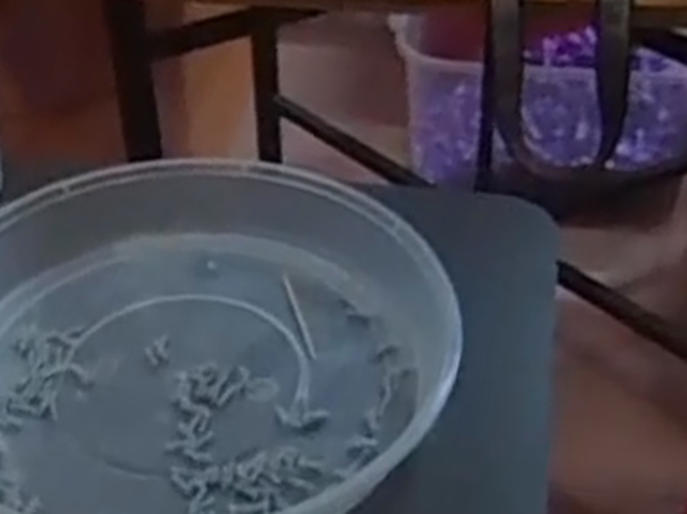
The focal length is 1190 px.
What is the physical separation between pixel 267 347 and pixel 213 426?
2.12 inches

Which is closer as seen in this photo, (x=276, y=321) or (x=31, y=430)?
(x=31, y=430)

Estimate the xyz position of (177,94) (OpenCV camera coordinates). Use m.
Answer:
(-0.245, -0.239, 1.745)

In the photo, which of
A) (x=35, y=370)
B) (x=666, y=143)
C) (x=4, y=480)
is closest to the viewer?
(x=4, y=480)

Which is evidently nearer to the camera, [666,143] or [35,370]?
[35,370]

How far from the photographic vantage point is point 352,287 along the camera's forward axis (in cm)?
56.7

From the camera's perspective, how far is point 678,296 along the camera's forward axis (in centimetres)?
173.4

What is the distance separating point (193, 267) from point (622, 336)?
1.08 meters

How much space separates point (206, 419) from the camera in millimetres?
503

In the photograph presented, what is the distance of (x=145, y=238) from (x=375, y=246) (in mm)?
117

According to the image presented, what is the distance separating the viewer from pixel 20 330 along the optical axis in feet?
1.78

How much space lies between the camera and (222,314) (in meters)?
0.56

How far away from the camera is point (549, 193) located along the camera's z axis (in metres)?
1.83

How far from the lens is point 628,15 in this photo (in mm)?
838

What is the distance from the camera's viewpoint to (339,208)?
57.9 cm

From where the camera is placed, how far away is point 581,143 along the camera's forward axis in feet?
6.43

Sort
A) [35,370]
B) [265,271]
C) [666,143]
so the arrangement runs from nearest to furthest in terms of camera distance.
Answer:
1. [35,370]
2. [265,271]
3. [666,143]

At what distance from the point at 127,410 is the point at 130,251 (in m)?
0.10

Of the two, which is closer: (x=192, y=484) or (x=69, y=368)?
(x=192, y=484)

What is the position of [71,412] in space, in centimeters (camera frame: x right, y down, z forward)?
(-11.7, 6.7, 50.8)

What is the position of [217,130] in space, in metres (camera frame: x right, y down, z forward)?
(-0.193, -0.192, 1.806)

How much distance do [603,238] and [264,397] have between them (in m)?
1.44
